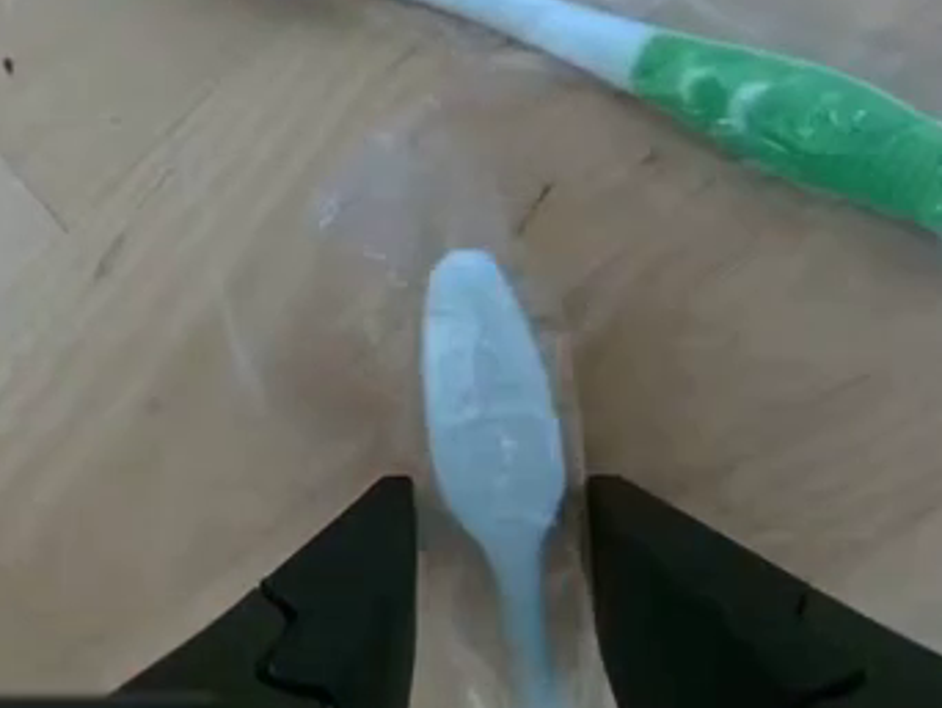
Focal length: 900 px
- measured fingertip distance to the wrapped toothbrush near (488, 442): 0.6 inches
